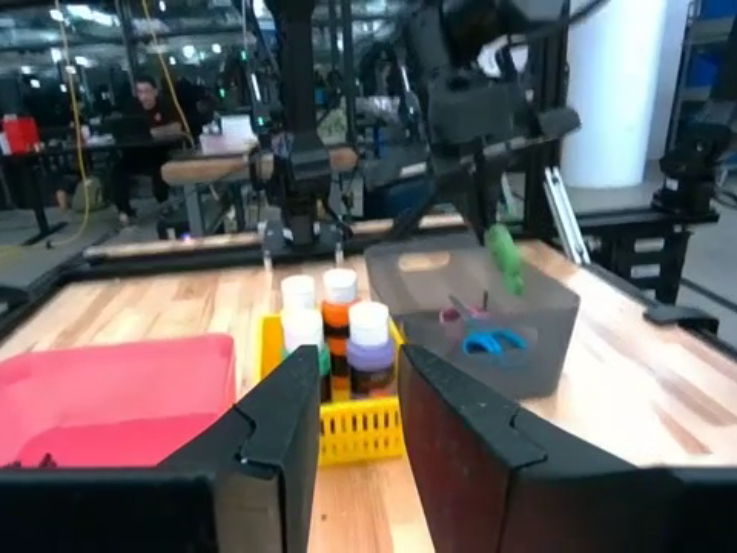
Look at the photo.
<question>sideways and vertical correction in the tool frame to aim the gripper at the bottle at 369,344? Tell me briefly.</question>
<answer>It's 2.3 centimetres right and 9.9 centimetres down.</answer>
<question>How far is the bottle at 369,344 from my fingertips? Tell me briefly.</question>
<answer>Around 22.7 centimetres, I'd say.</answer>
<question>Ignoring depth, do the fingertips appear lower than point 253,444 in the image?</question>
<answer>No.</answer>
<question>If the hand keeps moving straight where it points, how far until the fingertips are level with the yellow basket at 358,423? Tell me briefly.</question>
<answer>Around 17.7 centimetres forward.</answer>
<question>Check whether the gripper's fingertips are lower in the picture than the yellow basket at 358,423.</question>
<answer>No.</answer>
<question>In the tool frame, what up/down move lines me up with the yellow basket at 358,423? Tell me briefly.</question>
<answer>You'd move 14.2 centimetres down.</answer>
